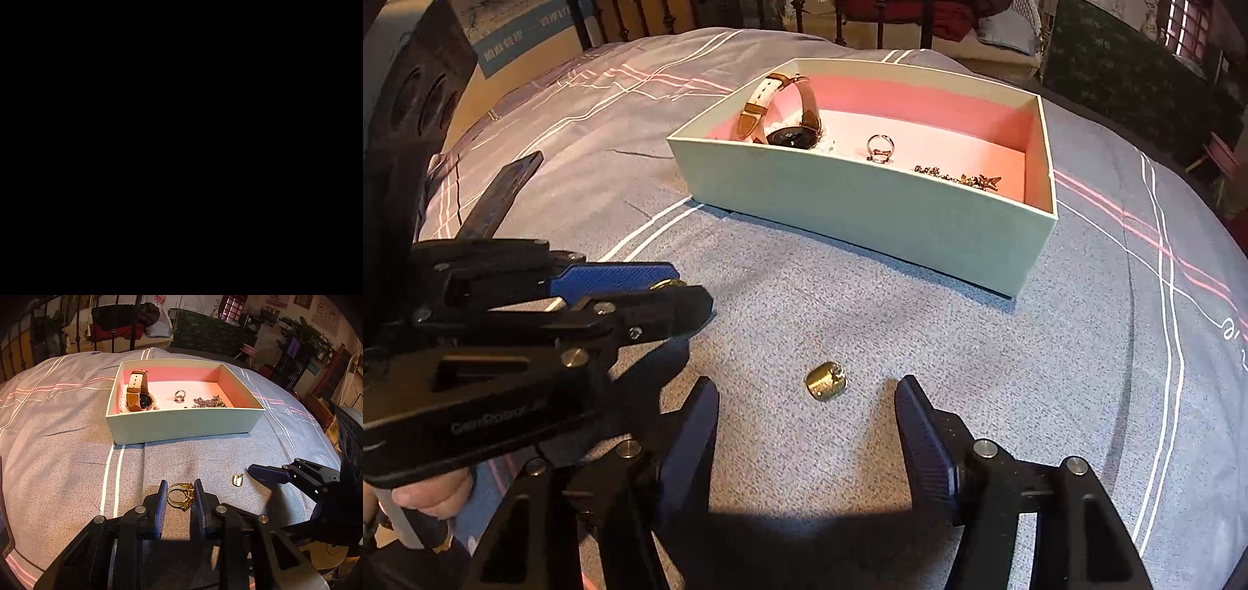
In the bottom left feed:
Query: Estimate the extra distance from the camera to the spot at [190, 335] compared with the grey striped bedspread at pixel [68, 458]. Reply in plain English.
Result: That's about 1647 millimetres.
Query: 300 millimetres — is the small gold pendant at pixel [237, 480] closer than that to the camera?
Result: Yes
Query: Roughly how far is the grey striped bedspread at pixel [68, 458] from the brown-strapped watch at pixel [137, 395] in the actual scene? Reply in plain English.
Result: It comes to 116 millimetres.
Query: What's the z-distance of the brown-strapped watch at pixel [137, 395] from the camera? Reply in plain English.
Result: It's roughly 157 millimetres from the lens.
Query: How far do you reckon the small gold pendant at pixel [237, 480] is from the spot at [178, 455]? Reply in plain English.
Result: Around 76 millimetres, point to point.
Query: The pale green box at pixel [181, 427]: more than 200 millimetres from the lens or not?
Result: No
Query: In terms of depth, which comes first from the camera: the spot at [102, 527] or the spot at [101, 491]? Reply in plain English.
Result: The spot at [102, 527], by the look of it.
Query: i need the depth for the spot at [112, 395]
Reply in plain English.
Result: About 139 millimetres.
